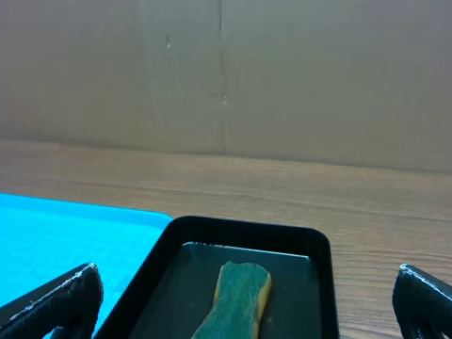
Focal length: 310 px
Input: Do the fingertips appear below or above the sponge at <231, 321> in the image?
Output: above
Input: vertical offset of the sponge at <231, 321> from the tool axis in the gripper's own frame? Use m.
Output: down: 0.150
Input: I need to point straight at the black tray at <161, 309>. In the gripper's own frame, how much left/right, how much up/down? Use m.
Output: left: 0.082, down: 0.173
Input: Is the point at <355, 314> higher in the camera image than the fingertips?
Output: no
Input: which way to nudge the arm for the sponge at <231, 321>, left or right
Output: left
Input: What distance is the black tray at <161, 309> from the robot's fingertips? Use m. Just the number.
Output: 0.235
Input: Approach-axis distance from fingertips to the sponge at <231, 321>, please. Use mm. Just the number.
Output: 106
